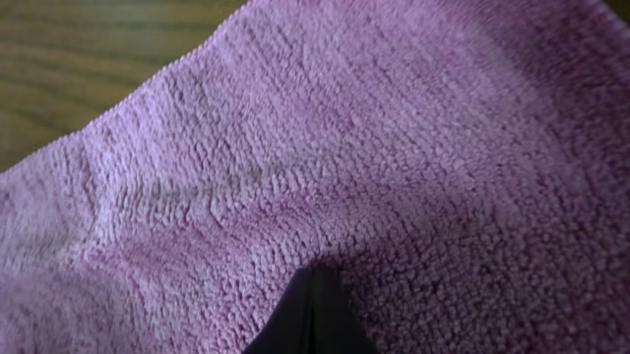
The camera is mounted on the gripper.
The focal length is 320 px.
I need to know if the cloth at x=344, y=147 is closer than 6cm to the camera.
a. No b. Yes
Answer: a.
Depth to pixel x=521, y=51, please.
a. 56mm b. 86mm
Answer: b.
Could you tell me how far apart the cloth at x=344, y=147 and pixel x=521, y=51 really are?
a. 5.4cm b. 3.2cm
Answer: a.
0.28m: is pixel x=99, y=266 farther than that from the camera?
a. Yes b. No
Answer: b.
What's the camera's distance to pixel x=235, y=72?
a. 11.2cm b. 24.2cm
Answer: a.
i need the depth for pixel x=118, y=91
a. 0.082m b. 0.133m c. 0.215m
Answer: b.
